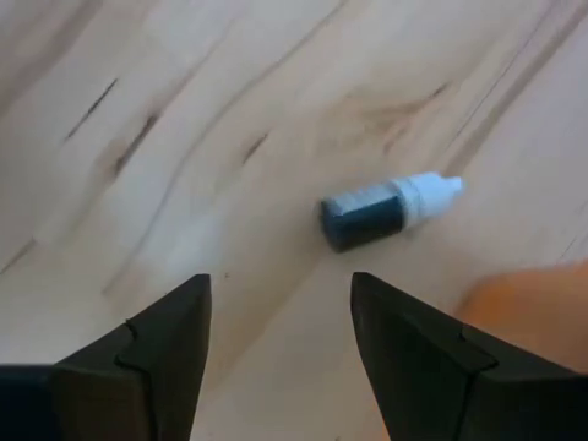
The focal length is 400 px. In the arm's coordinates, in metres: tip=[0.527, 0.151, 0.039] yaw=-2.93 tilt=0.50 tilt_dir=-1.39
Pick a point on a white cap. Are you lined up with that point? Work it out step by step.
White cap: pixel (426, 194)
Spot straight below the gripper: (274, 292)
Offset right in the picture ≈ 0.050 m
Offset up in the picture ≈ 0.032 m
Picture right, in the arm's axes = (cos(yaw), sin(yaw)) = (cos(-2.93), sin(-2.93)) = (-0.978, -0.210)
Picture up, in the arm's axes = (-sin(yaw), cos(yaw)) = (0.210, -0.978)
Move = offset right × picture right + offset up × picture up = 0.050 × (-0.978, -0.210) + 0.032 × (0.210, -0.978) = (-0.042, -0.042) m
New position = tip + move = (0.527, 0.151) + (-0.042, -0.042) = (0.485, 0.109) m
Distance to move = √((-0.042)² + (-0.042)²) = 0.059 m
Lined up (within 0.02 m)? 0.059 ≥ 0.02, so no
